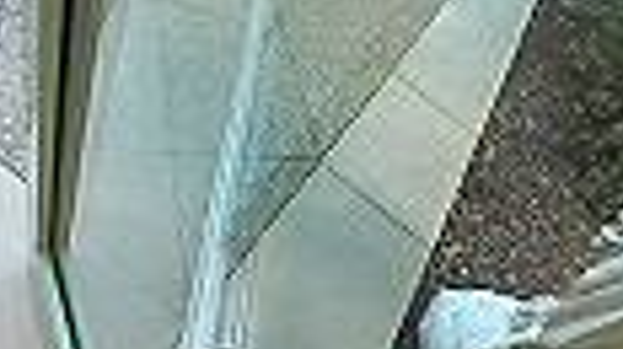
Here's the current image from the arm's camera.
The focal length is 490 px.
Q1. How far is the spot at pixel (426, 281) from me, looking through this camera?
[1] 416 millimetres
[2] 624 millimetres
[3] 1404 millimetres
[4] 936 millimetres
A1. [3]

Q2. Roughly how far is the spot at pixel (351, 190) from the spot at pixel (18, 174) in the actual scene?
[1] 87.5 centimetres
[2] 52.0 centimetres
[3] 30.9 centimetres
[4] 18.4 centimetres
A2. [1]

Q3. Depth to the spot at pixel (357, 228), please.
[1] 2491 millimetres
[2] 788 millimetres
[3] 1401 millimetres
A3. [3]

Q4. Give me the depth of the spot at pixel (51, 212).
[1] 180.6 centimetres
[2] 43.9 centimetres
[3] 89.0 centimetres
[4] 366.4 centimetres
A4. [3]

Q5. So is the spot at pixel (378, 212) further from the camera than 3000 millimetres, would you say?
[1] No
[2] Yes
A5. [1]

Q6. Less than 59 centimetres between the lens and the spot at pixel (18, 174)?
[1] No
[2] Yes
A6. [1]

